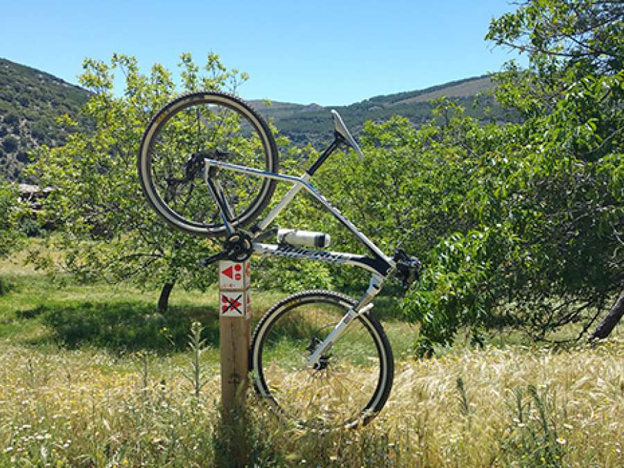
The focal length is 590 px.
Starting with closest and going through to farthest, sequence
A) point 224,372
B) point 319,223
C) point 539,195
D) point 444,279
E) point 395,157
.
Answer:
point 224,372, point 444,279, point 539,195, point 319,223, point 395,157

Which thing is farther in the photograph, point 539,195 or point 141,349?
point 141,349

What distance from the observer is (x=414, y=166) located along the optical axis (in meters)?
20.8

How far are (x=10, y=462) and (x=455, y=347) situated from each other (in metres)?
6.01

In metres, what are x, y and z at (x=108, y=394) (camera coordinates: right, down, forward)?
(-1.81, 1.43, 5.22)

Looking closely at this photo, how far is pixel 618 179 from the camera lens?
7.04 meters

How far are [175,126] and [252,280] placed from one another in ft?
16.8

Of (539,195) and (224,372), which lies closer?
(224,372)

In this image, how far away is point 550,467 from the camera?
12.5 ft

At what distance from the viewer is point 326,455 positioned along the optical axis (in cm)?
438

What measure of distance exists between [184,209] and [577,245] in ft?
34.2

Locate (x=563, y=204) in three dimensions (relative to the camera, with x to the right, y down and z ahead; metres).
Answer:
(3.63, -0.43, 8.62)

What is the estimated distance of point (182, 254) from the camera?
55.0ft

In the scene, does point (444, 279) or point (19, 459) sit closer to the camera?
point (19, 459)

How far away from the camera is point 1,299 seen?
22856 millimetres

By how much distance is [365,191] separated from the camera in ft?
73.5

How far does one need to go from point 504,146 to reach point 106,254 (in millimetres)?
12405

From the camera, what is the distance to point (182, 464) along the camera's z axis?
401 centimetres

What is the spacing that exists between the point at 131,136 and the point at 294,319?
14428mm

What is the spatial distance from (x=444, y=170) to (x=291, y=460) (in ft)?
31.0

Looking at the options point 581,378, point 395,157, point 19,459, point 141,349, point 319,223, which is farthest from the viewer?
point 395,157

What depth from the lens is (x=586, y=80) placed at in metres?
8.12

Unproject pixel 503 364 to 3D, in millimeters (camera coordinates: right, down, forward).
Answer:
(2015, 1376, 6275)
